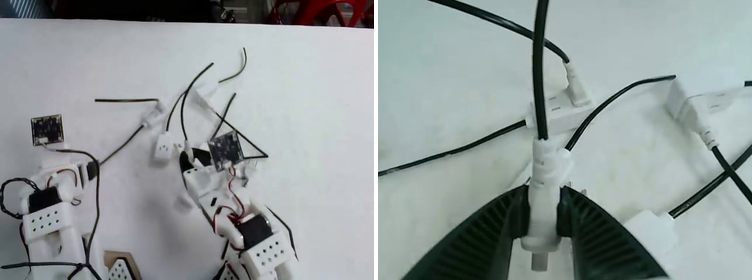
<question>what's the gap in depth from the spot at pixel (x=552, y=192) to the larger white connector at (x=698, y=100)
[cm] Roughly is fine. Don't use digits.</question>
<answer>twelve centimetres</answer>
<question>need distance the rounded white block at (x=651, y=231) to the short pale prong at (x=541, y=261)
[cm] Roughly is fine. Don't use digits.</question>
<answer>eight centimetres</answer>
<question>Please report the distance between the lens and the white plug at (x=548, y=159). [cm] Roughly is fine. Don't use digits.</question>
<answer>twelve centimetres</answer>
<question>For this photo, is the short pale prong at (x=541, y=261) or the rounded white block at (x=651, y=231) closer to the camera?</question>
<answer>the short pale prong</answer>
